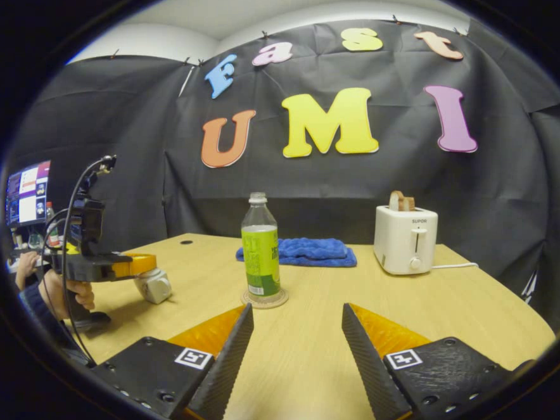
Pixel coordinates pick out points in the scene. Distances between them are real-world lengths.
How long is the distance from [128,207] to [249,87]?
3.259 feet

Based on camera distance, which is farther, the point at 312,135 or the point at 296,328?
the point at 312,135

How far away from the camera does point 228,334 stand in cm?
9.3

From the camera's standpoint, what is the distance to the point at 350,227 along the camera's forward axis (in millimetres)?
671

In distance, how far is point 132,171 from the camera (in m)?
0.958

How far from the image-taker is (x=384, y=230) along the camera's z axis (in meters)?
0.454

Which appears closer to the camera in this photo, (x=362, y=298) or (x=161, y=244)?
(x=362, y=298)

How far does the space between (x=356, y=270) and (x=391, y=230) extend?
0.480ft

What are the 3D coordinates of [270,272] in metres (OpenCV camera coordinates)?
(-0.018, 0.123, 0.338)

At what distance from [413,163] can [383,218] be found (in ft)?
0.871

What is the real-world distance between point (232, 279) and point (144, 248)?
55.8 cm

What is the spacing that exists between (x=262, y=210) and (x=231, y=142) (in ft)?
2.314

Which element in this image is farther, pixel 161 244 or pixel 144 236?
pixel 144 236

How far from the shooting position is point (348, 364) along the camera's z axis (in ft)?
0.544

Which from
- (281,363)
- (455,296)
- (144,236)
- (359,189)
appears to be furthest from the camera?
(144,236)

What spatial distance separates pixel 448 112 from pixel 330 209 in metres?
0.602

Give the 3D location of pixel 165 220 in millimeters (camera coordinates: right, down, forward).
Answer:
(-735, 63, 1145)

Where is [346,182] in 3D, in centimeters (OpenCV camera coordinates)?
(22.4, -10.8, 66.1)

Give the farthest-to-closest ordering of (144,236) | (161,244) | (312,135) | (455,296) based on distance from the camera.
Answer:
(144,236), (161,244), (312,135), (455,296)

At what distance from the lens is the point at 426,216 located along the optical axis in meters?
0.350

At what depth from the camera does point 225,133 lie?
93.0cm

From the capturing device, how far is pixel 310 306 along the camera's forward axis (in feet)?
1.073

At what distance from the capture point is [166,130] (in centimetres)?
113.8
